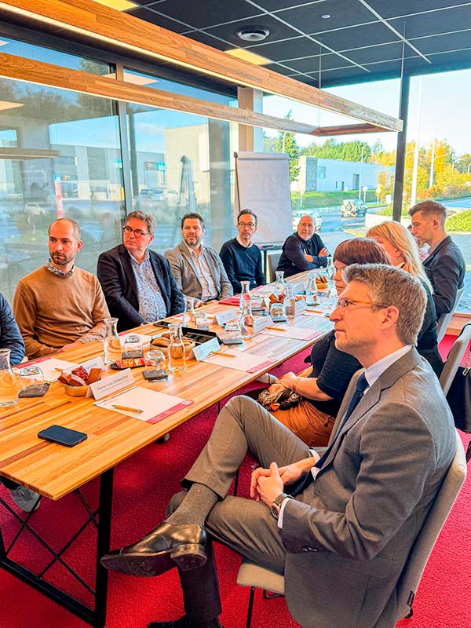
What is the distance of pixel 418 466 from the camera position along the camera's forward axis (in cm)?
109

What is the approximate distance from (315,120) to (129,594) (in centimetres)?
587

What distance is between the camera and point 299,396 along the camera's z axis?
2275mm

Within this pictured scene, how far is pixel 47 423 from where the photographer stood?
5.47 ft

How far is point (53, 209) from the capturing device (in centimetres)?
439

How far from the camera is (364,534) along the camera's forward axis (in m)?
1.13

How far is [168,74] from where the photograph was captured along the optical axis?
5.32 meters

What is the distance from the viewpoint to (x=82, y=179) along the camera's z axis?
462 cm

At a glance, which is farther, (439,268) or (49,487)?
(439,268)

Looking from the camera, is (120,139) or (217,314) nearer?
(217,314)

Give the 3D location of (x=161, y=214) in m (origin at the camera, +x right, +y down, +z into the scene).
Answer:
(-0.86, -1.15, 5.54)

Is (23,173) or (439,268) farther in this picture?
(23,173)

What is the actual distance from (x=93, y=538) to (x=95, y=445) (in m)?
0.87

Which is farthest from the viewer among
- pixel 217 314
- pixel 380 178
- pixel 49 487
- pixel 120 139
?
pixel 380 178

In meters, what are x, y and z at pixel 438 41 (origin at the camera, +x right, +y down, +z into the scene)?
(1.88, -2.52, 4.41)

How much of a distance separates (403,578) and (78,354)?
1744mm

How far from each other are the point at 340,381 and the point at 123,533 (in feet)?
3.92

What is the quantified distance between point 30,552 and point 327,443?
4.50 feet

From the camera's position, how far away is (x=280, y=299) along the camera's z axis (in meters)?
3.31

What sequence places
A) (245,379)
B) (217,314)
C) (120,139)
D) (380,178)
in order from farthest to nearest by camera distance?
(380,178) > (120,139) > (217,314) > (245,379)

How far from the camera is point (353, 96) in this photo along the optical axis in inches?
231

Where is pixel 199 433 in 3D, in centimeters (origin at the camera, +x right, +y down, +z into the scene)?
(-23, 78, 311)

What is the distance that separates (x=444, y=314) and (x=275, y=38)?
2866 mm
